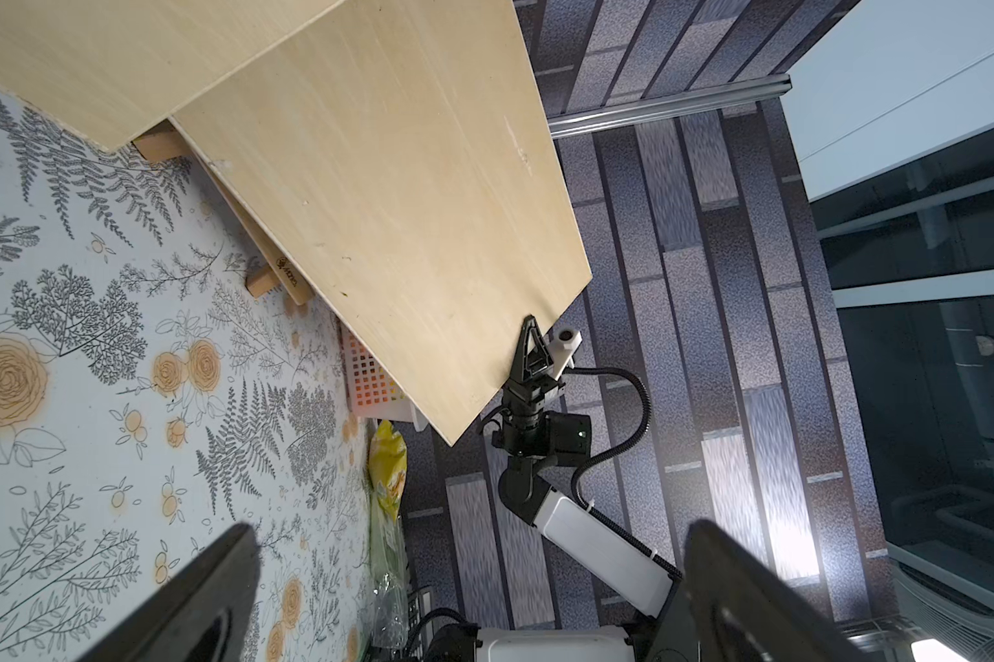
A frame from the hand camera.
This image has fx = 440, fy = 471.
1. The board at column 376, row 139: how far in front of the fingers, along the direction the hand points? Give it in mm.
around 319 millimeters
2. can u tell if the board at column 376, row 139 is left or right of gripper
left
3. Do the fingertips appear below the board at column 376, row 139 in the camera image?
yes
